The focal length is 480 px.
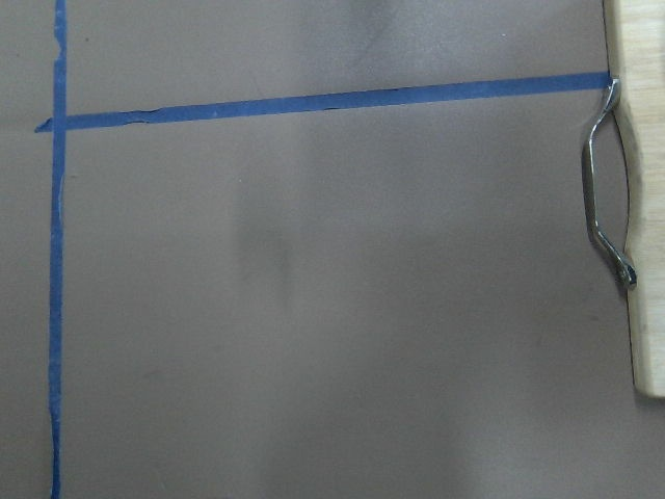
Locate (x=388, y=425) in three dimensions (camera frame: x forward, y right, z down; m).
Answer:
(0.291, 0.033, 0.108)

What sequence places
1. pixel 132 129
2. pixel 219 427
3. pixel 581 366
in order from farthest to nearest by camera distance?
pixel 132 129
pixel 219 427
pixel 581 366

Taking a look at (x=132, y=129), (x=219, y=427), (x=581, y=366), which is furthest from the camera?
(x=132, y=129)

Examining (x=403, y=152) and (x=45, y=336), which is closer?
(x=403, y=152)

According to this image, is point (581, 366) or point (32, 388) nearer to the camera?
point (581, 366)

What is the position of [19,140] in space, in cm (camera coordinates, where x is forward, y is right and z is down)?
(34.0, -22.3, -7.6)

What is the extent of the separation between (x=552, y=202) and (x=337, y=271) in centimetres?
13.5

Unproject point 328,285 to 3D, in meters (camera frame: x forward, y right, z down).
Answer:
(0.301, -0.003, 0.023)

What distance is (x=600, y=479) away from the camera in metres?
0.271

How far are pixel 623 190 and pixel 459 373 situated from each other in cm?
14.2

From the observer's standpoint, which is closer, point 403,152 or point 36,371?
point 403,152

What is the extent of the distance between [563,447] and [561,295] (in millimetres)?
87

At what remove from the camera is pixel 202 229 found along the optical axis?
0.316m

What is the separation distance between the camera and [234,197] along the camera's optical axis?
1.030 ft

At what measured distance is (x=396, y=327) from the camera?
0.963 ft

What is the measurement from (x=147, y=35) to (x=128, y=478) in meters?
0.297

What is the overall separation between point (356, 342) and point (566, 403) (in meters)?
0.126

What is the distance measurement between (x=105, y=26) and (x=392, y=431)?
0.332 metres

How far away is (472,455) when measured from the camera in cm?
28.2

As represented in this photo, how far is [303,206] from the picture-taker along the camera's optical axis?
0.307m

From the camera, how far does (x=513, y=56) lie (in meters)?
0.292

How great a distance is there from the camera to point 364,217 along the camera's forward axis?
300mm

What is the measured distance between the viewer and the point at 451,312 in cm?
28.9
